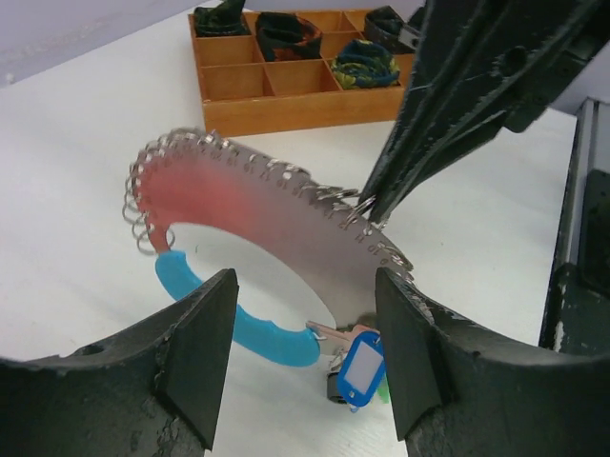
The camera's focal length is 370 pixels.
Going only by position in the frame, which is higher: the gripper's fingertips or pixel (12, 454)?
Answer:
the gripper's fingertips
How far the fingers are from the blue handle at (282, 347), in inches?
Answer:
3.9
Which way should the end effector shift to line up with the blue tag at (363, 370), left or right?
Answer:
right
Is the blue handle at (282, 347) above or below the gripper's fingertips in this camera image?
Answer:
below
